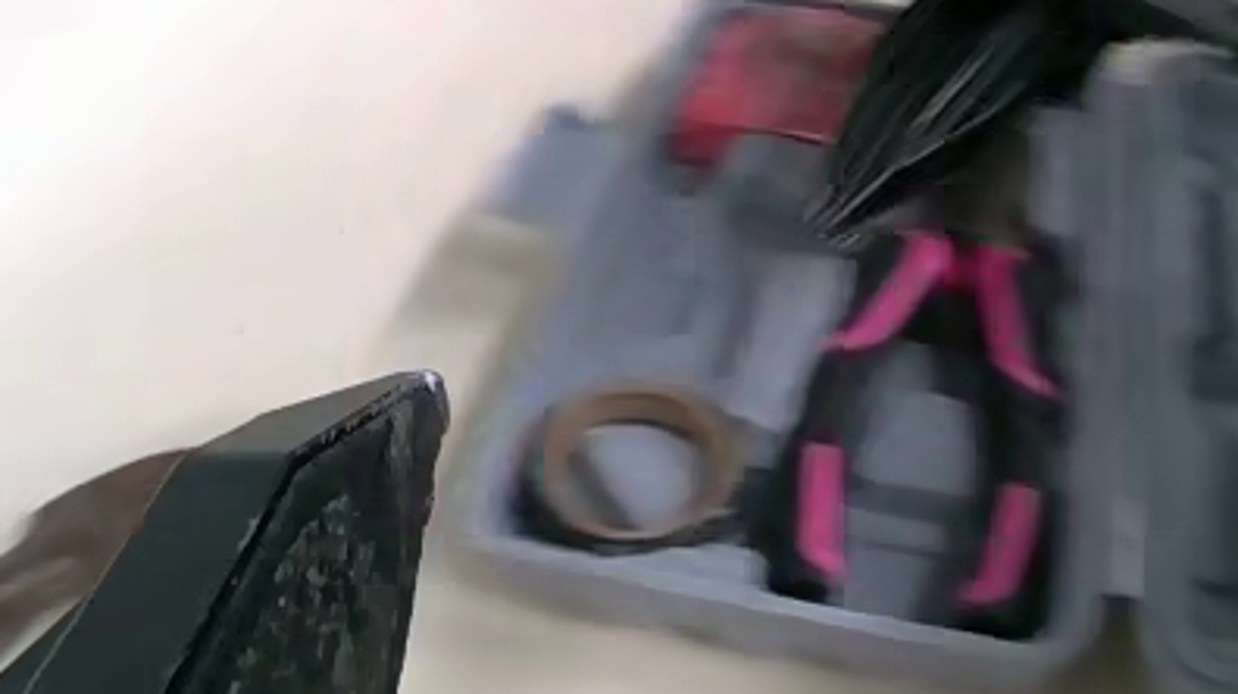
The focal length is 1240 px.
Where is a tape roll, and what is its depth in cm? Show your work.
Position in the image: (561, 517)
Endpoints: (523, 468), (745, 468)
Size in pixels = 745 - 523 = 222 px
Actual size ≈ 4.6 cm
Depth = focal length · actual size / size in pixels = 1240 · 4.6 / 222 = 25.7 cm
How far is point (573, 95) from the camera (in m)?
0.369
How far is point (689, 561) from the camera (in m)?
0.235
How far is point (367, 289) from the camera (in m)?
0.311
